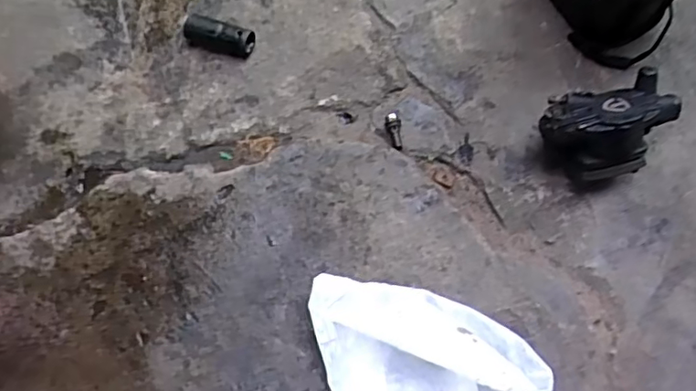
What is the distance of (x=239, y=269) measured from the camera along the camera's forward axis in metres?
0.483

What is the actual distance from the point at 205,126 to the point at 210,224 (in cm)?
8.9

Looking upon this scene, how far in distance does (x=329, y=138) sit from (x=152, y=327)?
0.207 m

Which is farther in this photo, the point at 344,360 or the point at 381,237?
the point at 381,237

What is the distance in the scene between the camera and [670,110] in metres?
0.438

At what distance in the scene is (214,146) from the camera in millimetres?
519

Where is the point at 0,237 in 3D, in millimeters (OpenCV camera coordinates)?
(-282, 34, 491)

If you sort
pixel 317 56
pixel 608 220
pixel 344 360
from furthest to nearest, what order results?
1. pixel 317 56
2. pixel 608 220
3. pixel 344 360

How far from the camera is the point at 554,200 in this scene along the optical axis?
0.490m

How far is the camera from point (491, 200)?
1.617 feet

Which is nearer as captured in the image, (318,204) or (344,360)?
(344,360)

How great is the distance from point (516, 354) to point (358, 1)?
33.0cm

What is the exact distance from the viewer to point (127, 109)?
20.87 inches

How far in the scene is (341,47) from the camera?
1.750ft

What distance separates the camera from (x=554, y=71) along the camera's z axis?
52.2 cm

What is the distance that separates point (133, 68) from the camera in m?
0.541

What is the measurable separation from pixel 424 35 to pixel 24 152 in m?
0.361

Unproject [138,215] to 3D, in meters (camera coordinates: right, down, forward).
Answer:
(-0.171, 0.016, 0.494)

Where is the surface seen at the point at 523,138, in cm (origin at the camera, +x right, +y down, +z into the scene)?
(14.8, -4.8, 50.7)

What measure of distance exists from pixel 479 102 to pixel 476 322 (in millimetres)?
192

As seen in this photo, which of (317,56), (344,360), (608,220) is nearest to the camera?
(344,360)

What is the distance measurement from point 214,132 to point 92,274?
15.1 cm

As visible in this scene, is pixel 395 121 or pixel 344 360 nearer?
pixel 344 360
